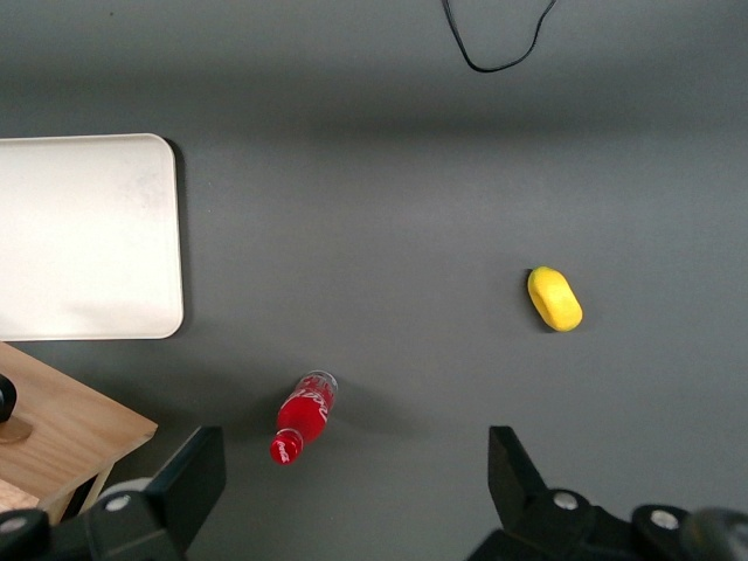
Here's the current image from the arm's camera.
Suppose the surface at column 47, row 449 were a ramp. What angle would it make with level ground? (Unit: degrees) approximately 87 degrees
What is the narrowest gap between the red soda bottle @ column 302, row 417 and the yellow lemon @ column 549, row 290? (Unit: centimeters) approximately 26.6cm
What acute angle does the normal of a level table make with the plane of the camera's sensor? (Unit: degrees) approximately 85 degrees
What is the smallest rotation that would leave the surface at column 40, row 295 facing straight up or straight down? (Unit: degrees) approximately 1 degree
